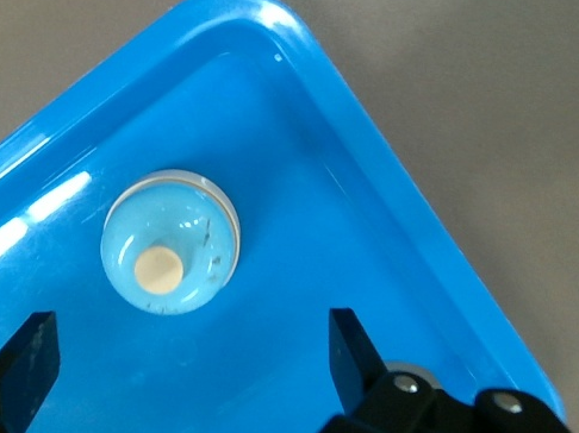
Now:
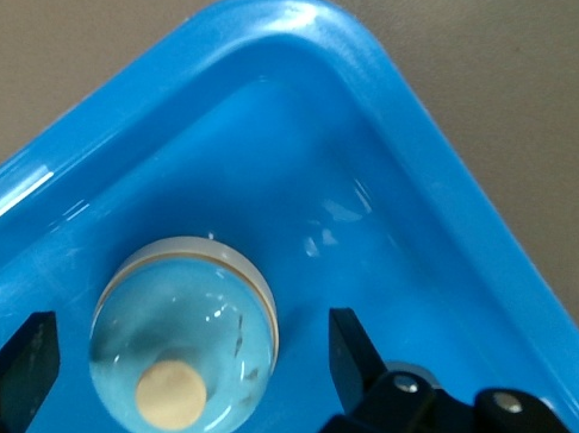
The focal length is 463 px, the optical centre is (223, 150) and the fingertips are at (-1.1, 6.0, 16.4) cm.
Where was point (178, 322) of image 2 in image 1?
[166, 223]
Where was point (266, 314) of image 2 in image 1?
[229, 223]
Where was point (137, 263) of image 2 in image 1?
[137, 186]
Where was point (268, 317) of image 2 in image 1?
[231, 225]
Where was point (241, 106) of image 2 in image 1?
[210, 74]
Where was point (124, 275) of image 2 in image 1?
[127, 194]
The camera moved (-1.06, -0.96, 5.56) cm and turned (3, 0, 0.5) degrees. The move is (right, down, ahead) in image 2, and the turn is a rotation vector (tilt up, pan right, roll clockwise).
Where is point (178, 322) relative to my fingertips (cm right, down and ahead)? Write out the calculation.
Same point in image 1: (166, 223)
Lens distortion: small
Without the rotation = (166, 223) rotated by (-3, 0, -0.5) degrees = (166, 249)
Disparity in y = 249 - 322 = -73 px
Pixels from centre = 249 - 150 = 99 px
Depth = (focal length × move down - pixels from centre × move ahead) / disparity = (463 × (-0.96) - 99 × 5.56) / (-73) = (-444.48 - 550.44) / (-73) = -994.92 / (-73) = 13.6 cm
Right of the camera = (x - centre x) × depth / focal length = (178 - 223) × 13.6 / 463 = -1.3 cm
Down from the camera = (y - centre y) × depth / focal length = (322 - 150) × 13.6 / 463 = 5.1 cm
From the fingertips = (right, down, depth) - fingertips = (-1.3, 5.1, 13.6) - (-1.1, 6.0, 16.4) = (-0.2, -0.9, -2.8) cm
Is that point where the fingertips would close? maybe
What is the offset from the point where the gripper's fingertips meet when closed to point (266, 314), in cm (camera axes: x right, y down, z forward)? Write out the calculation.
Same point in image 1: (229, 223)
Lens distortion: small
Without the rotation = (229, 223) rotated by (-3, 0, -0.5) degrees = (230, 248)
Disparity in y = 248 - 314 = -66 px
Pixels from centre = 248 - 150 = 98 px
Depth = (focal length × move down - pixels from centre × move ahead) / disparity = (463 × (-0.96) - 98 × 5.56) / (-66) = (-444.48 - 544.88) / (-66) = -989.36 / (-66) = 15.0 cm
Right of the camera = (x - centre x) × depth / focal length = (266 - 223) × 15.0 / 463 = 1.4 cm
Down from the camera = (y - centre y) × depth / focal length = (314 - 150) × 15.0 / 463 = 5.3 cm
From the fingertips = (right, down, depth) - fingertips = (1.4, 5.3, 15.0) - (-1.1, 6.0, 16.4) = (2.5, -0.7, -1.4) cm
Is that point where the fingertips would close? maybe
